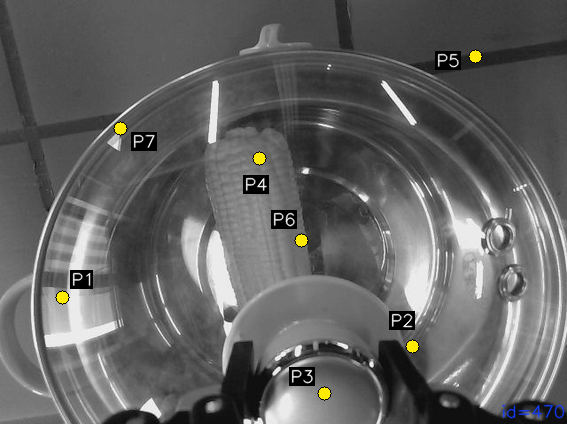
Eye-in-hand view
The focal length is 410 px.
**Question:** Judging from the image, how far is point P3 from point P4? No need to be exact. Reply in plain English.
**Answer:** Point P4 lies at a distance from point P3 of about 12 cm.

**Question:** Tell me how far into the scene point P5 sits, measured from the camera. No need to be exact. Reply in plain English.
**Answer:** Seen from the camera, point P5 lies at a depth of 30 cm.

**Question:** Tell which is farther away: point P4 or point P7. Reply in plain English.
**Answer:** Between point P4 and point P7, the object deeper in the scene is point P4.

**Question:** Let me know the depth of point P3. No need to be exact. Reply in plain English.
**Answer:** The camera sees point P3 at a depth of 13 cm.

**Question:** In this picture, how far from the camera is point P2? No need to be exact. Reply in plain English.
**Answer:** The depth of point P2 is 27 cm.

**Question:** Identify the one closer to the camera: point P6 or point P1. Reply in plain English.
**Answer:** Of point P1 and point P6, the one nearer the lens is point P1.

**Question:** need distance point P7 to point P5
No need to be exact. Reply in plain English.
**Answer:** A straight line from point P7 to point P5 would be 25 cm long.

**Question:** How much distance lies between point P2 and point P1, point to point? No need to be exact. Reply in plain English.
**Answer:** The distance of point P2 from point P1 is about 21 cm.

